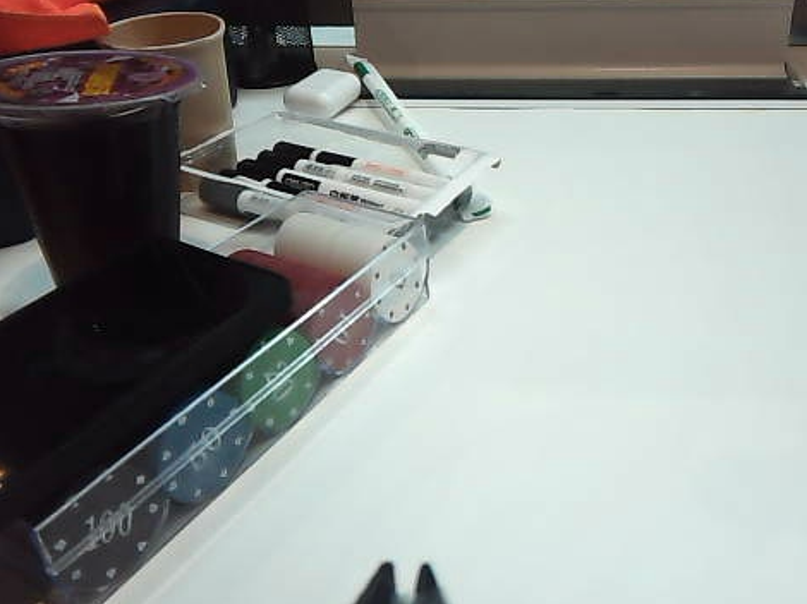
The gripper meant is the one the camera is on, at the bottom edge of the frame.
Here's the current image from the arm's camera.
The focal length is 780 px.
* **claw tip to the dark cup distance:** 27 cm
